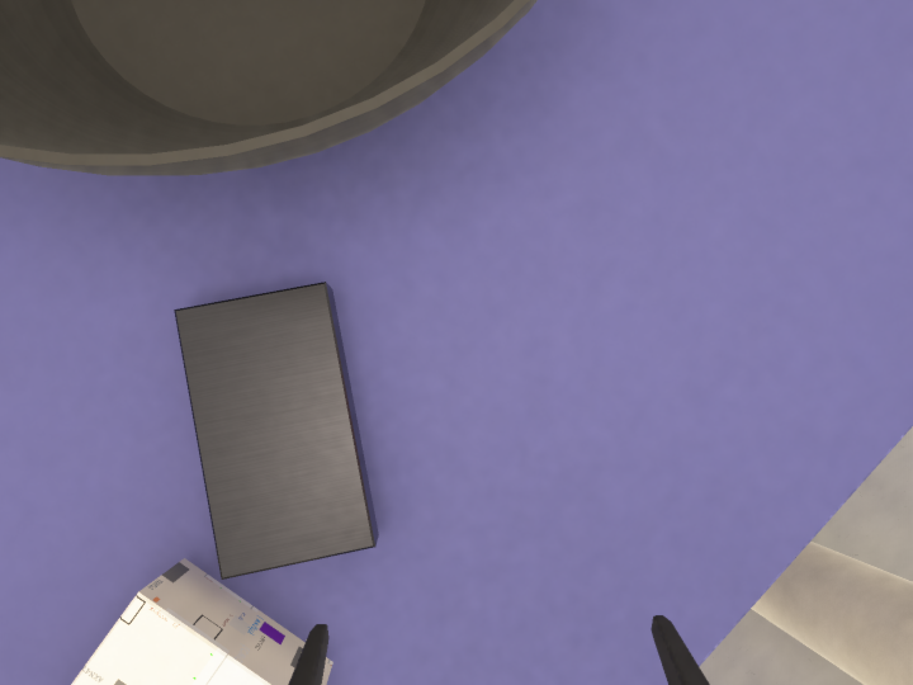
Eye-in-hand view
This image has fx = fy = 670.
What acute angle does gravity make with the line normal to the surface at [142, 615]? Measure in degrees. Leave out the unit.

0

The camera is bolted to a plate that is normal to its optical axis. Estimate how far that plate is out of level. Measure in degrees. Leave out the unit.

5

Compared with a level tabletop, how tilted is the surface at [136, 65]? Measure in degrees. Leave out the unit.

0

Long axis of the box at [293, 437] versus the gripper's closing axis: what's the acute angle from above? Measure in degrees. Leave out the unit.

80

